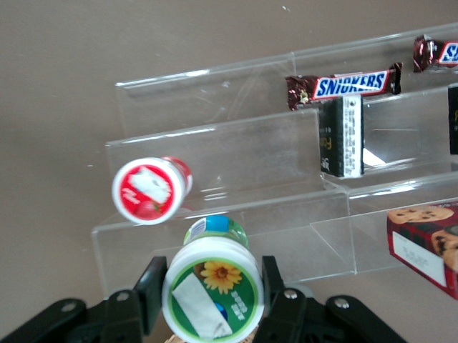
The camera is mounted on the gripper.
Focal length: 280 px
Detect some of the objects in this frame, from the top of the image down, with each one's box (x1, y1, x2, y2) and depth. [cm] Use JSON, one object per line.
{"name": "clear acrylic display rack", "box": [93, 24, 458, 295], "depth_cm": 30.9}
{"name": "snickers bar", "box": [413, 36, 458, 72], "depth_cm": 33.9}
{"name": "snickers bar", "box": [286, 63, 402, 111], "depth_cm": 34.2}
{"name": "red white container", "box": [112, 156, 193, 225], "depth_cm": 21.9}
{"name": "red cookie box", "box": [387, 202, 458, 299], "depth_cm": 19.2}

